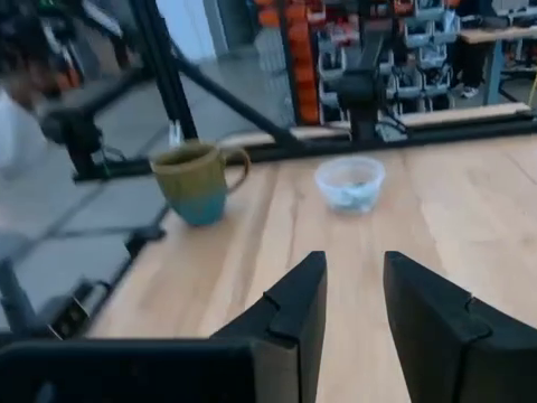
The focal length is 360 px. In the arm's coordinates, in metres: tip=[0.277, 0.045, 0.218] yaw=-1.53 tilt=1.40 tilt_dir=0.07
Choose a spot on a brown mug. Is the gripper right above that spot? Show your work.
Brown mug: pixel (197, 183)
Going straight down, the gripper lands: below the picture
Gap right in the picture ≈ -0.205 m
Gap up in the picture ≈ 0.368 m
Picture right, in the arm's axes = (cos(yaw), sin(yaw)) = (cos(-1.53), sin(-1.53)) = (0.041, -0.999)
Picture up, in the arm's axes = (-sin(yaw), cos(yaw)) = (0.999, 0.041)
Move = gap right × picture right + gap up × picture up = -0.205 × (0.041, -0.999) + 0.368 × (0.999, 0.041) = (0.359, 0.220) m
Target = tip + move = (0.277, 0.045) + (0.359, 0.220) = (0.636, 0.265) m
Length of the move = √(0.359² + 0.220²) = 0.421 m
Lined up (within 0.02 m)? 0.421 ≥ 0.02, so no
